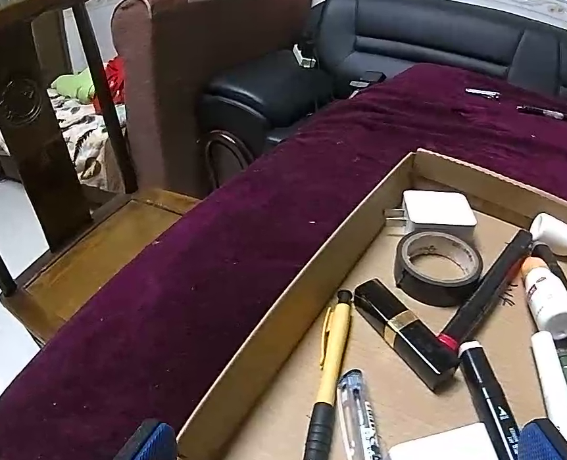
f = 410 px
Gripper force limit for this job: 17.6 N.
For this image, determine the depth of the wooden chair located at (33, 160). I need it in centimeters. Tell me briefly.
Its depth is about 65.2 centimeters.

Where along the depth axis is the point at (419, 158), counting from the camera in centimeters? Tell me briefly.
Depth: 32.2 centimeters.

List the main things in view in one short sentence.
A cardboard tray of pens, tape, a charger and other small items sits on a cloth-covered table, with a wooden chair and a sofa nearby.

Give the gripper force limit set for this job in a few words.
17.6 N

Estimate the distance from the camera to the black sofa located at (441, 35). I need it in centimeters. Tell me briefly.
131.0 centimeters, roughly.

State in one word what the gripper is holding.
Nothing

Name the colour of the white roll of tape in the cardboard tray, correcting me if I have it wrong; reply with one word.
Black

